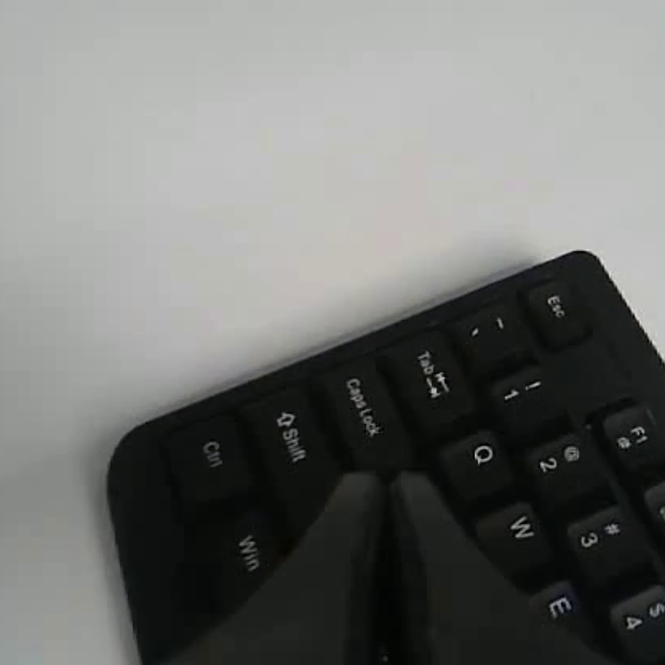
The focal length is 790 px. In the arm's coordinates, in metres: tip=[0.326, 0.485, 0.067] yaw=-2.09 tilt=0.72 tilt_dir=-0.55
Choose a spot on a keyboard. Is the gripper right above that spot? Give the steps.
Keyboard: at (526, 390)
Spot straight below the gripper: (366, 602)
Error right in the image ≈ 0.038 m
Error up in the image ≈ 0.050 m
Image right, in the arm's axes = (cos(yaw), sin(yaw)) = (cos(-2.09), sin(-2.09)) = (-0.496, -0.868)
Image up, in the arm's axes = (-sin(yaw), cos(yaw)) = (0.868, -0.496)
Move = error right × image right + error up × image up = 0.038 × (-0.496, -0.868) + 0.050 × (0.868, -0.496) = (0.025, -0.058) m
New position = tip + move = (0.326, 0.485) + (0.025, -0.058) = (0.351, 0.427) m
Distance to move = √(0.025² + (-0.058)²) = 0.063 m
Lined up (within 0.02 m)? 0.063 ≥ 0.02, so no
